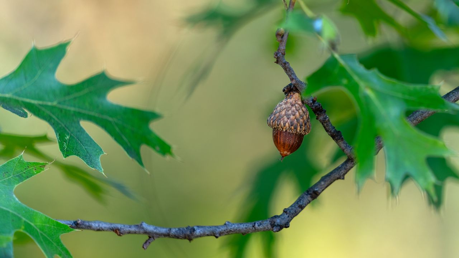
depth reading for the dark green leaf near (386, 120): 19 cm.
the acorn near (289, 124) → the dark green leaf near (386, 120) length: 4 cm.
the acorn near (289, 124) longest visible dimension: 2 cm.
